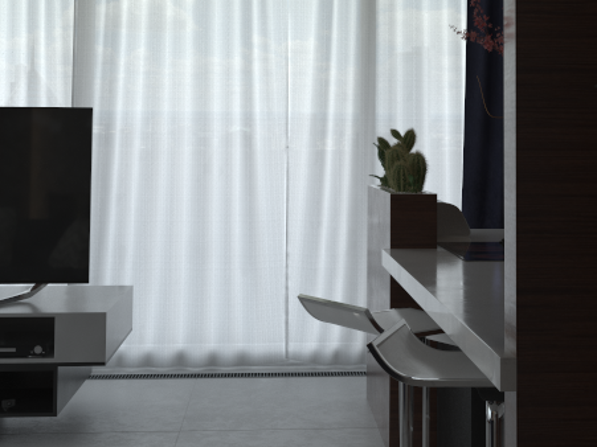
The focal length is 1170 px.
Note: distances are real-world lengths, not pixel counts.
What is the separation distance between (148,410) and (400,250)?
5.06ft

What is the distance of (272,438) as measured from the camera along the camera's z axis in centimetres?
473

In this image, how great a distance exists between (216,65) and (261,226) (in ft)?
2.86

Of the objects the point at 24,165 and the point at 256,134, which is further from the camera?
the point at 256,134

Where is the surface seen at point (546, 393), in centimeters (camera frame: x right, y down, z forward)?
(45, 30, 214)

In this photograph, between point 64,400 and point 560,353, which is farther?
point 64,400

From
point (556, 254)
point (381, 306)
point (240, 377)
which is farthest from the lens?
point (240, 377)

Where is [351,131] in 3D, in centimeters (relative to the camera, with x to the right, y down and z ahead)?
(28, -48, 615)

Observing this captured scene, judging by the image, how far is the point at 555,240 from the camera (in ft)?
6.97

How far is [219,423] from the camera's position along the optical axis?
498cm

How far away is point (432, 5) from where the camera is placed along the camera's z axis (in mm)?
6086

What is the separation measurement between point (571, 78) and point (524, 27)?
0.42 ft

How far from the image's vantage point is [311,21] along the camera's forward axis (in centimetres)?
610

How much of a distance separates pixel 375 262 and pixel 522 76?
9.61 ft

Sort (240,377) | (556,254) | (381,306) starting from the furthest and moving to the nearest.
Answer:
(240,377) → (381,306) → (556,254)

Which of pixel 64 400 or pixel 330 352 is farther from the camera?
pixel 330 352

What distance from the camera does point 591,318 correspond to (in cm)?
213

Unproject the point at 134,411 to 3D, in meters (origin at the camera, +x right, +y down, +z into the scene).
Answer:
(-0.70, 0.79, 5.21)

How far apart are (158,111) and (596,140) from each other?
4.17 meters

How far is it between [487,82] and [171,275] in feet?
6.27

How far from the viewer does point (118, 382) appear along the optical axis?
19.2 feet

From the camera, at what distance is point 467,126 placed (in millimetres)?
6060

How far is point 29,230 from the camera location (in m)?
4.77
